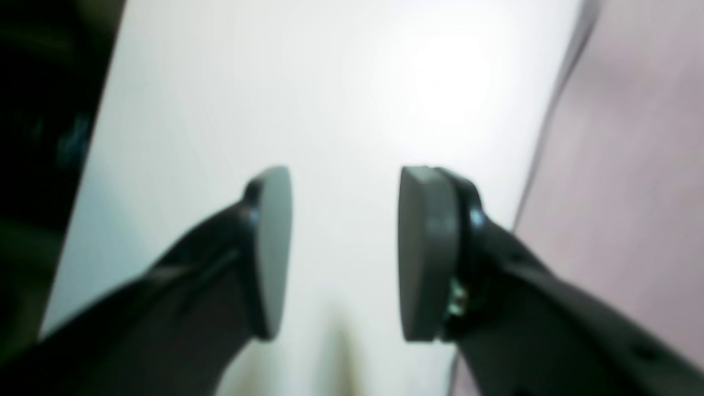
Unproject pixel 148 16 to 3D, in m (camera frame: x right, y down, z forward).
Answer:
(-0.127, -0.113, 0.264)

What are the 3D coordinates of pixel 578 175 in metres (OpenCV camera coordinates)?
(0.121, -0.012, 0.223)

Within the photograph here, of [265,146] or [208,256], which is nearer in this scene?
[208,256]

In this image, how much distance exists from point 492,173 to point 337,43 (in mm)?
117

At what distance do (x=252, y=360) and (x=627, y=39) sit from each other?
0.272 metres

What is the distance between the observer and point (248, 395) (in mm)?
222

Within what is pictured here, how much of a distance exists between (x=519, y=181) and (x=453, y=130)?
46 mm

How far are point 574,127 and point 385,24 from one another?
12.1 cm

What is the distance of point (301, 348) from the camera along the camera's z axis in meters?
0.224

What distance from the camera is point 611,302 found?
21.2 cm

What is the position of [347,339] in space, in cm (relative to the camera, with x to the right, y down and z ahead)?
(-0.2, 7.7, 22.2)

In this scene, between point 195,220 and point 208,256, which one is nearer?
point 208,256

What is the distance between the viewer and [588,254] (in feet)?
0.710

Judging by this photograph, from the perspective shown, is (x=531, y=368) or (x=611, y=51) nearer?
(x=531, y=368)

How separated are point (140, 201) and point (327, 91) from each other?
129mm

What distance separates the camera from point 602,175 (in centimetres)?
22.1

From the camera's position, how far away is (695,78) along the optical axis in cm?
22.4

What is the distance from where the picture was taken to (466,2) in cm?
24.4

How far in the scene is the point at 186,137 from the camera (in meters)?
0.250

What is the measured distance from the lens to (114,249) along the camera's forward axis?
0.800 feet

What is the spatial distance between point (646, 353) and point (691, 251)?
0.679 ft
